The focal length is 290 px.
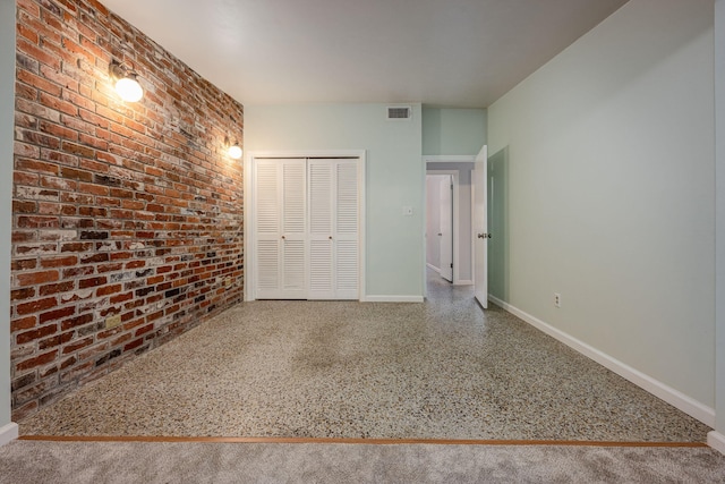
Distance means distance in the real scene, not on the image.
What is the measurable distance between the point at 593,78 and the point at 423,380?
7.94ft

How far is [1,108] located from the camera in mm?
1250

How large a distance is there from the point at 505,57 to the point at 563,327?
235 cm

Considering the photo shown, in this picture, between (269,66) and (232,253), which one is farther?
(232,253)

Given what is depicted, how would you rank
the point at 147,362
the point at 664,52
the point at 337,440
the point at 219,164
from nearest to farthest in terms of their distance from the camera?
the point at 337,440 < the point at 664,52 < the point at 147,362 < the point at 219,164

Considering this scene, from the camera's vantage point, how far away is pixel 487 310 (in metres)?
3.34

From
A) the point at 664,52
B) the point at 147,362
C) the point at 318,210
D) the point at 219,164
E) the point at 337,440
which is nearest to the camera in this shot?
the point at 337,440

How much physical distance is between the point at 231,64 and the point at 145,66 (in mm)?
712

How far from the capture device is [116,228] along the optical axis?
196 cm

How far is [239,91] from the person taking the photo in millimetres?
3242

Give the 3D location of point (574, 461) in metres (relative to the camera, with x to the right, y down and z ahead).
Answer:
(0.83, 0.86, 1.14)

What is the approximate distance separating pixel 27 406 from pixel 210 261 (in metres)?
1.66

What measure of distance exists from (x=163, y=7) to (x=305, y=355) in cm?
259

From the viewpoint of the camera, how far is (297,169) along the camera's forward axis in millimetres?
3736

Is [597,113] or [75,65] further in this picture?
[597,113]

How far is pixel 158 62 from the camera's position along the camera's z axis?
7.70 feet

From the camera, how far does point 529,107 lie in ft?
9.36

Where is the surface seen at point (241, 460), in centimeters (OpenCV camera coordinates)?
(-47, 86, 115)

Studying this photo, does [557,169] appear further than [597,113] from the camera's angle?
Yes

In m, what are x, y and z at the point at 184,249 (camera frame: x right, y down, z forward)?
(-1.58, 0.07, 2.59)

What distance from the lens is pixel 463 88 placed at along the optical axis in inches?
125

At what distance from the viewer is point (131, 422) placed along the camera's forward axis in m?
1.39

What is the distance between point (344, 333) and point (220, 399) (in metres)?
1.19
